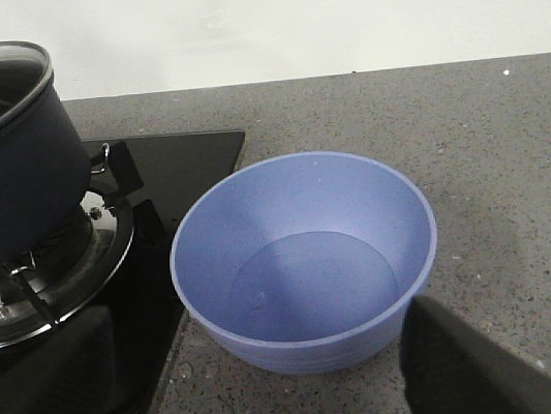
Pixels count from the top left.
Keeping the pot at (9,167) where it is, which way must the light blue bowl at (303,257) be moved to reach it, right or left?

left

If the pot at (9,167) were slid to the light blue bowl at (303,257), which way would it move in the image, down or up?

down

